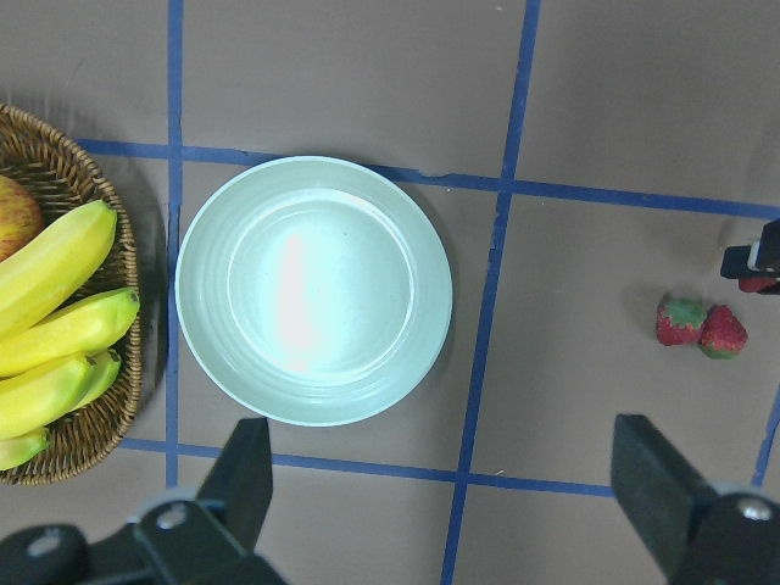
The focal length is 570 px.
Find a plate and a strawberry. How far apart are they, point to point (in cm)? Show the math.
Plate: pixel (315, 280), depth ≈ 42.2 cm
Strawberry: pixel (680, 316), depth ≈ 40.5 cm
Offset in the image plane ≈ 26.3 cm
Depth offset = 42.2 - 40.5 = 1.7 cm
Total distance = sqrt(offset in the image plane^2 + depth offset^2) = sqrt(26.3^2 + 1.7^2) = 26.4 cm
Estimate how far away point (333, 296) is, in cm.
42.5
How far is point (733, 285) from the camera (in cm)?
42.5
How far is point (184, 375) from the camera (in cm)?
45.1
